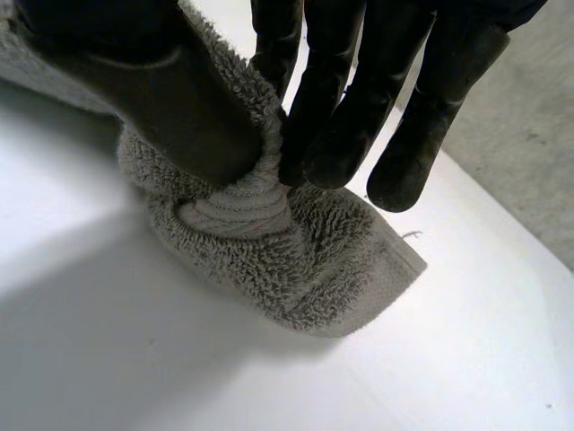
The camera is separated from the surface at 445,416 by 191 millimeters.
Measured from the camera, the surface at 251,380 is 141 millimeters away.
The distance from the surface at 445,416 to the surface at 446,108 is 169 millimeters.
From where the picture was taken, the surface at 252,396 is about 137 millimeters away.
